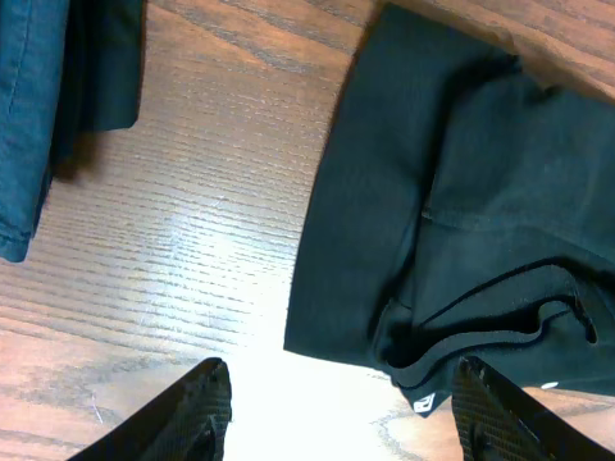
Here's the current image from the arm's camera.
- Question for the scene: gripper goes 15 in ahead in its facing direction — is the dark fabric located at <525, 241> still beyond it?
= No.
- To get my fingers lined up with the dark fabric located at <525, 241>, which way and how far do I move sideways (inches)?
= right: 4.5
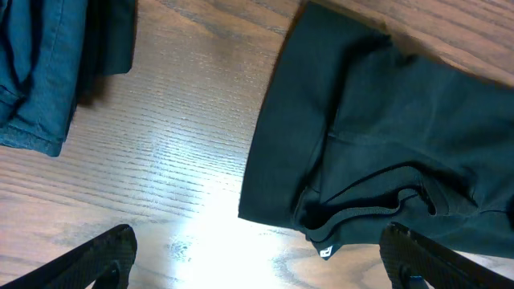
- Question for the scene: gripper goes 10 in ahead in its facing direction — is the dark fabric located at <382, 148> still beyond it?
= No.
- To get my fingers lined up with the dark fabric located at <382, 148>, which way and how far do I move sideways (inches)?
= right: 4.8
